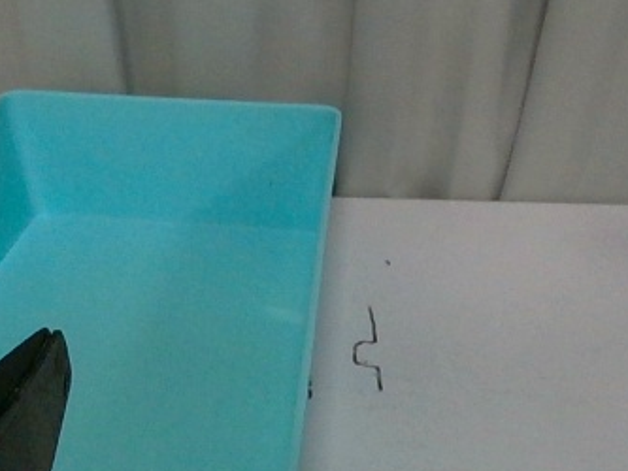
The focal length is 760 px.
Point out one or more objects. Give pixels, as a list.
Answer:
- teal bin [178, 166]

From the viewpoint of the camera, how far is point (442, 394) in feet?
1.451

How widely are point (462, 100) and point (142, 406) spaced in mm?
308

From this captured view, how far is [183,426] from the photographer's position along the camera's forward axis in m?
0.413

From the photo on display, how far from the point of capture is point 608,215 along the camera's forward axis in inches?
23.73

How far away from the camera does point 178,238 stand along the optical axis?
1.814ft

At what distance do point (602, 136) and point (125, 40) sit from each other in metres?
0.356

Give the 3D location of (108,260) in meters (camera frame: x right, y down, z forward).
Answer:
(-0.145, 0.018, 0.530)

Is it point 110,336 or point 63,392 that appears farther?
point 110,336

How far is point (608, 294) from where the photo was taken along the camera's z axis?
524 millimetres

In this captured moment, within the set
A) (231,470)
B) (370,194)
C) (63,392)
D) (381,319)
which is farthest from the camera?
(370,194)

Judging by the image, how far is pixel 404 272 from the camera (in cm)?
53.5

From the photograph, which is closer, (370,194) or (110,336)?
(110,336)

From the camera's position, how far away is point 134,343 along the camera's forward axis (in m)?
0.465

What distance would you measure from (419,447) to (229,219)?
229mm

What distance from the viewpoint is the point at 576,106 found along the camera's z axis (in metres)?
0.543

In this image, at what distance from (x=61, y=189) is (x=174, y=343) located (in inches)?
6.75

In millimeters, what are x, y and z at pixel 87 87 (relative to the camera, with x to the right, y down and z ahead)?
(-163, -107, 531)
